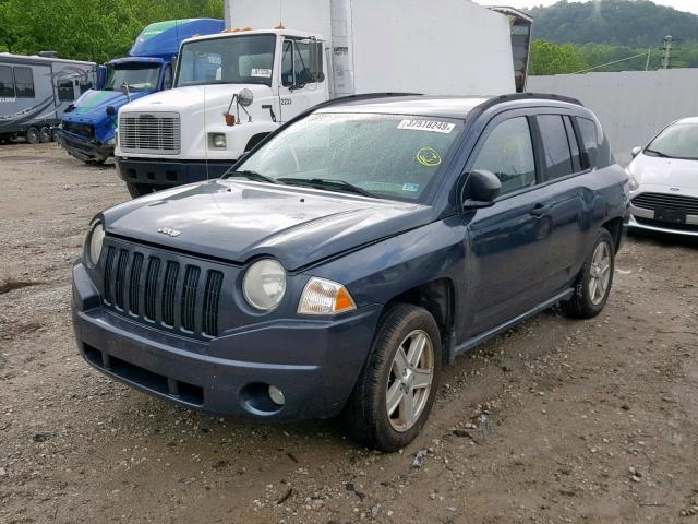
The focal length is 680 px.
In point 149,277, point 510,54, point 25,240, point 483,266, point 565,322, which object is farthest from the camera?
point 510,54

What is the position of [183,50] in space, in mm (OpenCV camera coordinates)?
(-2571, -3284, 10531)

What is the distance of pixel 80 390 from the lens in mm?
4105

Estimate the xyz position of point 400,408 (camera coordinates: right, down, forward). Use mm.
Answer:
(265, 751, 3467)

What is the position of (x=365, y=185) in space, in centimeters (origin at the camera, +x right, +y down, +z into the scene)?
(10, -45, 392)

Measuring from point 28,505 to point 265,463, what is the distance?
107cm

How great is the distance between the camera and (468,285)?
3742mm

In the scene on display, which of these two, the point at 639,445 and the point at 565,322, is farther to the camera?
the point at 565,322

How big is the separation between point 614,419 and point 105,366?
2.85m

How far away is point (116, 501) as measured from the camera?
3037 mm

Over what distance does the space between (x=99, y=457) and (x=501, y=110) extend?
307 cm

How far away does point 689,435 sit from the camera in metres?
3.78

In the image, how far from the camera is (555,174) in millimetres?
4742

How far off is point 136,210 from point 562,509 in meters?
2.60

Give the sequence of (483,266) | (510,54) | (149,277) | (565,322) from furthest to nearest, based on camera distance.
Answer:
(510,54) → (565,322) → (483,266) → (149,277)

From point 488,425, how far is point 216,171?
631 cm

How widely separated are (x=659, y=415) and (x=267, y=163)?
2.89 m

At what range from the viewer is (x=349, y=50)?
1012cm

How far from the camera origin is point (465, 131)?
13.0 ft

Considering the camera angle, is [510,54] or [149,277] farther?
[510,54]

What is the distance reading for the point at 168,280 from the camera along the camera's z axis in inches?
125

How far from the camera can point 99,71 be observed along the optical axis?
17594 mm
